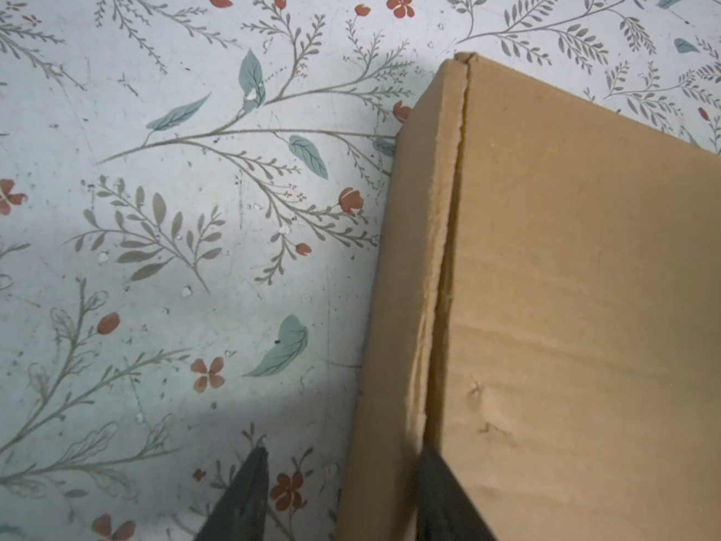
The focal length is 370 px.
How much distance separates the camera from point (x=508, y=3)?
Approximately 21.9 cm.
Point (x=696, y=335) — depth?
Approximately 13.8 cm.
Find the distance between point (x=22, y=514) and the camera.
Approximately 11.2 cm.
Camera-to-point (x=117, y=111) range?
Approximately 14.1 cm.
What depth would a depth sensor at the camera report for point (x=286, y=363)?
Approximately 14.5 cm.
